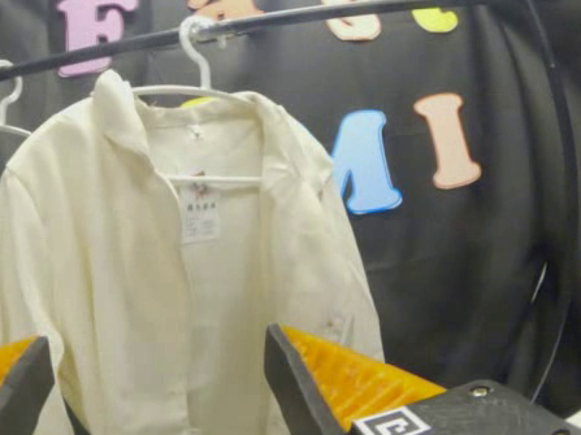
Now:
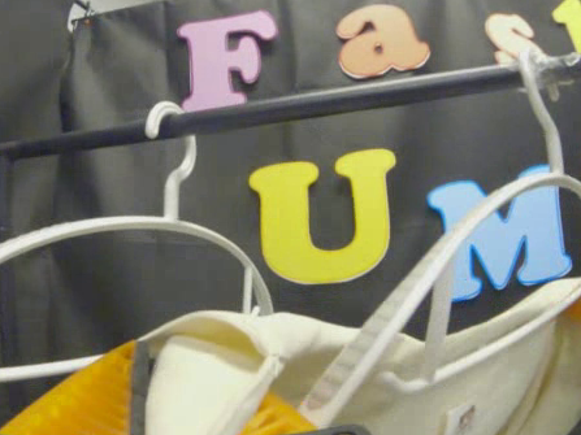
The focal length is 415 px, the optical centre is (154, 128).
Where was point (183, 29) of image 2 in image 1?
[62, 4]
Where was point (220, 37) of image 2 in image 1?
[91, 9]
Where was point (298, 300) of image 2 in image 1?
hidden
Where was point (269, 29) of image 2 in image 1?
[132, 2]
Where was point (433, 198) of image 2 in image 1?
hidden
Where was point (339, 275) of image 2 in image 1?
hidden
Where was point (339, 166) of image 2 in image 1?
hidden
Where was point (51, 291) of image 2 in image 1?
out of view
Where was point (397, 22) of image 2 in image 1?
out of view
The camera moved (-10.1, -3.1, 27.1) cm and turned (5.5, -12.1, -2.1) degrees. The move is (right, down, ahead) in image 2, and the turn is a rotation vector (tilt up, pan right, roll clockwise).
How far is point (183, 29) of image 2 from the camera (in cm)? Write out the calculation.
In image 1: (62, 4)
Lens distortion: too large to triangulate
Depth ≈ 122.4 cm
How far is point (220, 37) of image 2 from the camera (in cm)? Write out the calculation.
In image 1: (91, 9)
Lens distortion: too large to triangulate
Depth ≈ 117.2 cm
